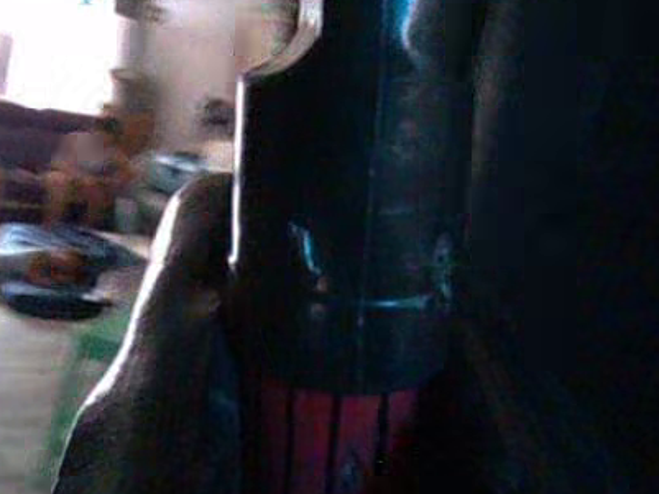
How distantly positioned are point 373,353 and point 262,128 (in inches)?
0.90

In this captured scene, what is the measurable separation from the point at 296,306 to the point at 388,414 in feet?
0.046

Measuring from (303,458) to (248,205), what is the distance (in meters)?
0.025

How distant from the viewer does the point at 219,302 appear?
0.224 ft

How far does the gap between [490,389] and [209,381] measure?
0.026 meters

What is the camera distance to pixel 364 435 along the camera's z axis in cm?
6.5

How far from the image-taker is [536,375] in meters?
0.064

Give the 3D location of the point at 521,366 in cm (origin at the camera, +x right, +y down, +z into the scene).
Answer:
(1.8, 1.1, 6.5)

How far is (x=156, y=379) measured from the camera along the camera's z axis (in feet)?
0.199

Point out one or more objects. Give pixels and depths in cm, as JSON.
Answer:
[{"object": "broom handle", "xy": [344, 258], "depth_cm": 5.9}]

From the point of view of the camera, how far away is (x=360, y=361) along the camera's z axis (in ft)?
0.202

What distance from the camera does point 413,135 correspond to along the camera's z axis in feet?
0.194

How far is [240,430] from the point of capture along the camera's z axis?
0.211 ft

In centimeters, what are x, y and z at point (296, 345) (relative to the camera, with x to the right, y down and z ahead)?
(-0.3, 0.9, 6.1)

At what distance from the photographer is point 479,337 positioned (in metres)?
0.067
